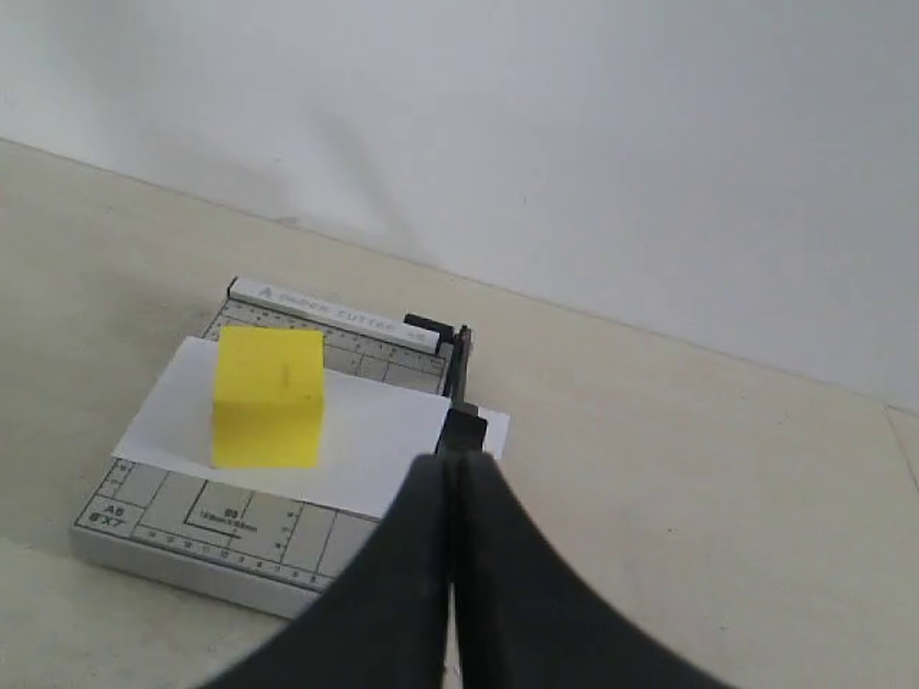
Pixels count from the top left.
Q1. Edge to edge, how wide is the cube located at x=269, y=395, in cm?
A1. 6.0 centimeters

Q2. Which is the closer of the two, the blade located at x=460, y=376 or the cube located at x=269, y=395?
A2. The cube

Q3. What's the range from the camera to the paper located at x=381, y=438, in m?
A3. 0.466 meters

